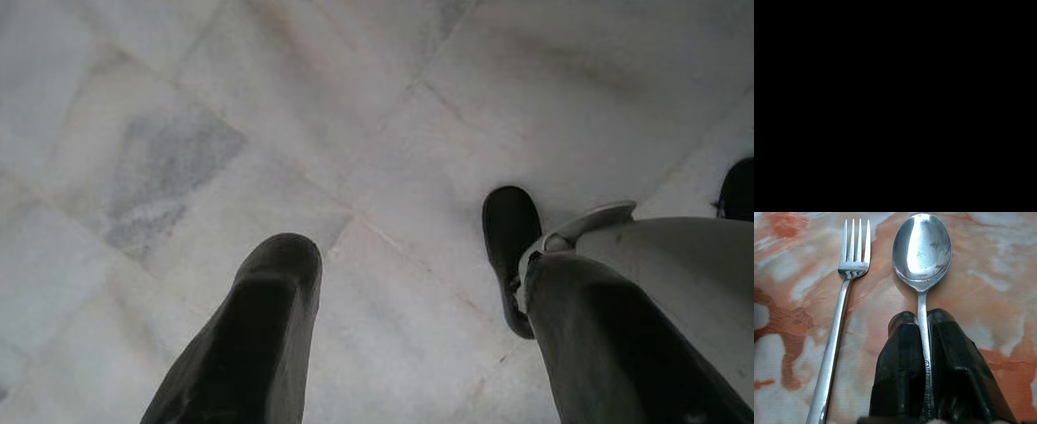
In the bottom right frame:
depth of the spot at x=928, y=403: 3.0 in.
